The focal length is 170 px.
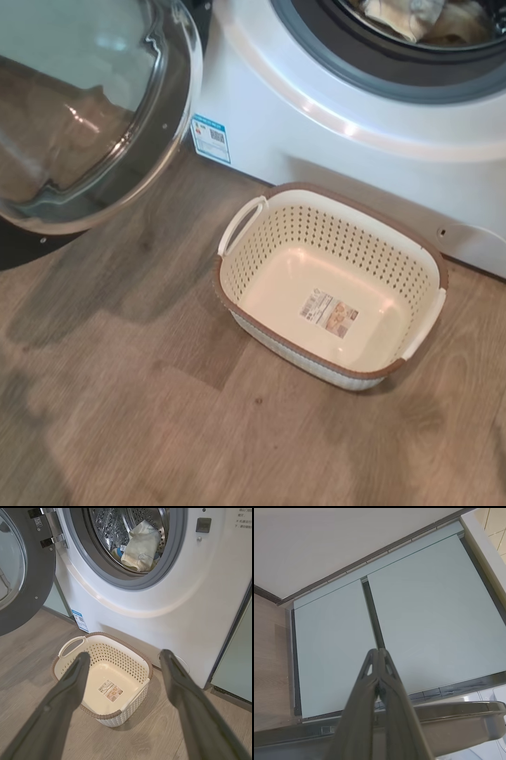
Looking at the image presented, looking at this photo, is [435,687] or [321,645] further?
[321,645]

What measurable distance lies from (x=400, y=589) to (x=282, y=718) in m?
0.684

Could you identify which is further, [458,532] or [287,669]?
[287,669]

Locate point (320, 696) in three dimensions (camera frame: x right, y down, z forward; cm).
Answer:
(-22.7, 23.6, 65.1)

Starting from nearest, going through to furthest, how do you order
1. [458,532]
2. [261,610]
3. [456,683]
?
1. [456,683]
2. [458,532]
3. [261,610]

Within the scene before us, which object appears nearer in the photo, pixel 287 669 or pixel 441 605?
pixel 441 605

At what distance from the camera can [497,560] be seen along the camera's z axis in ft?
1.758

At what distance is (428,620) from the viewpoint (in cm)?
57.5

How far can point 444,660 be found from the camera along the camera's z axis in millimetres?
525

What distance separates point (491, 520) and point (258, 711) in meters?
1.143

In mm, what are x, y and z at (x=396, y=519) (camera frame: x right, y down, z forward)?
(60, -419, 610)

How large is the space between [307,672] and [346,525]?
0.584 meters

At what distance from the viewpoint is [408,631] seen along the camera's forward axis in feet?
1.933

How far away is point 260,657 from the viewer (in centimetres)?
69.1

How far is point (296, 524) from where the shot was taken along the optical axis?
548 millimetres

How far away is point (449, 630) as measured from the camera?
54.2 cm

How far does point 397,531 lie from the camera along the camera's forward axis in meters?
0.652

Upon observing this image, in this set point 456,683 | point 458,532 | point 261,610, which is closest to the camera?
point 456,683

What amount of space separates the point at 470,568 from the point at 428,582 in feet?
0.468

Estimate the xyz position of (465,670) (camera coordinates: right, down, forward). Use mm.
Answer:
(249, 106, 498)

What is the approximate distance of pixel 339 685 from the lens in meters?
0.628

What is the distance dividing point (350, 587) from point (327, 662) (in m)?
0.328

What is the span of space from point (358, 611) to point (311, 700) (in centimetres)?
39.0
